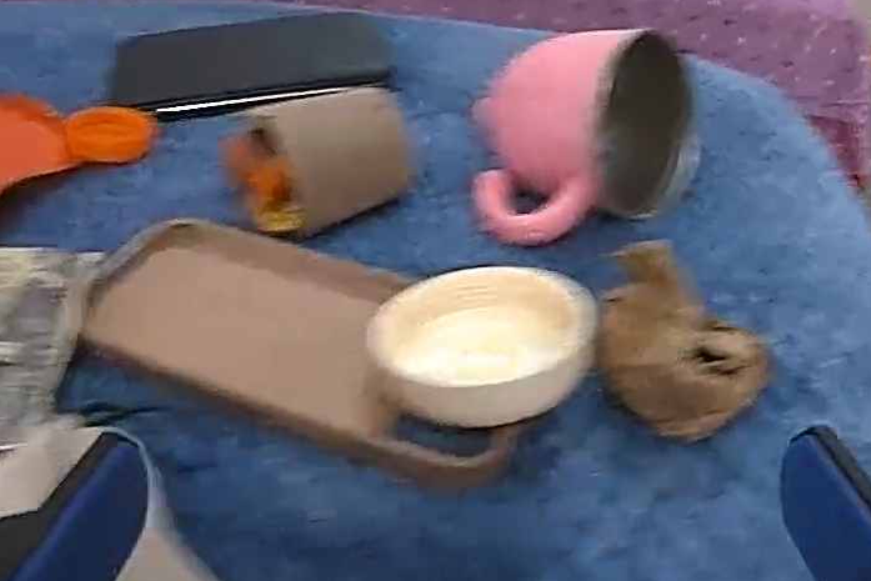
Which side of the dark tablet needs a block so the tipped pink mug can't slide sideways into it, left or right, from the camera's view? Right
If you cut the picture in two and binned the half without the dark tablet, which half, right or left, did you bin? Right
